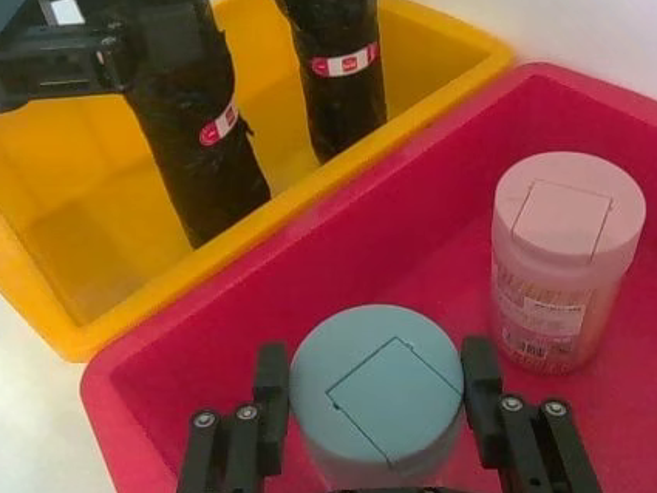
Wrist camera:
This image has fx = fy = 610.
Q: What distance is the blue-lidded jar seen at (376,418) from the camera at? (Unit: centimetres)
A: 16 centimetres
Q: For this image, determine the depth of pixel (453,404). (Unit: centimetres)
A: 16 centimetres
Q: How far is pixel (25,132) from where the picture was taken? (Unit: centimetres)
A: 33 centimetres
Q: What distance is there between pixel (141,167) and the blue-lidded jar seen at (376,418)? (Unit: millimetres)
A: 262 millimetres
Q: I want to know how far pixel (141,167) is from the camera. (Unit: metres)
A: 0.37 metres
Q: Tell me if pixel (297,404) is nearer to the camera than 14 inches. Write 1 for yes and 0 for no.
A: 1
